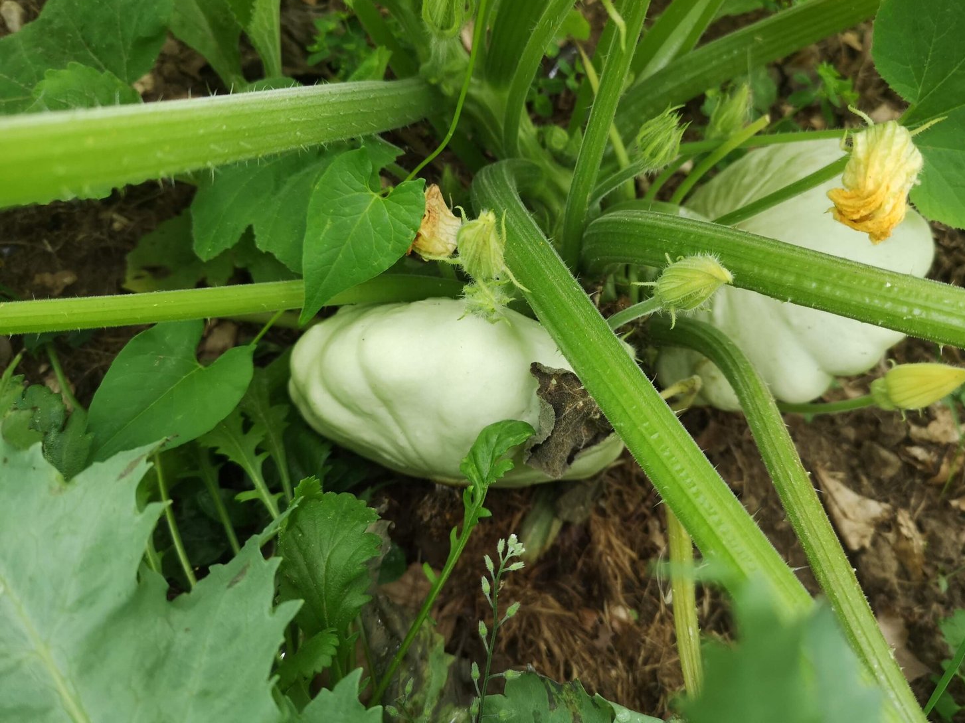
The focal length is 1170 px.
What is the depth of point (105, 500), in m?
0.441
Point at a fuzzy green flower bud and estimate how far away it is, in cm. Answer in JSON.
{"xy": [917, 386], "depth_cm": 56.7}
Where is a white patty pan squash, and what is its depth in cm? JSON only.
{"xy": [425, 386], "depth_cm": 54.6}
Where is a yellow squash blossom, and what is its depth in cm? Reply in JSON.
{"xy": [877, 180], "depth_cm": 48.0}
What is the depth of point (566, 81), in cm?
74.3
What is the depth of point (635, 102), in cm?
64.8
